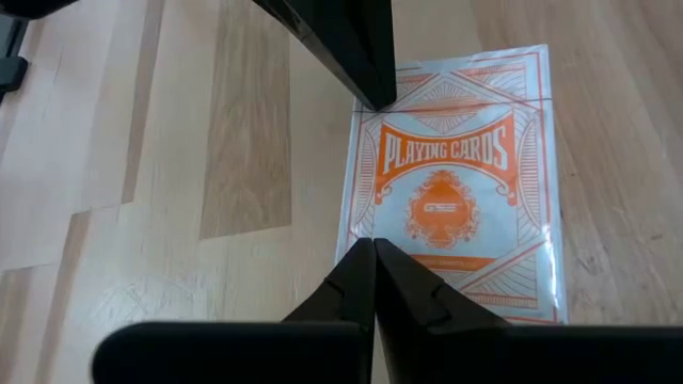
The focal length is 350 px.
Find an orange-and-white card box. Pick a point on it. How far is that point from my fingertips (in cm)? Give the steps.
Where the fingertips would meet: at (375, 252), depth ≈ 10.9 cm
Orange-and-white card box: at (451, 182), depth ≈ 11.6 cm
Forward = object depth − fingertip depth = 11.6 − 10.9 = 0.7 cm
Right of the fingertips ≈ 2.6 cm
Down from the fingertips ≈ -2.2 cm
Total distance = √(forward² + right² + down²) = √(0.7² + 2.6² + (-2.2)²) = 3.5 cm
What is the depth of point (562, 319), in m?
0.094
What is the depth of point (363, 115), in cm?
13.1
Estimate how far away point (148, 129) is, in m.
0.169
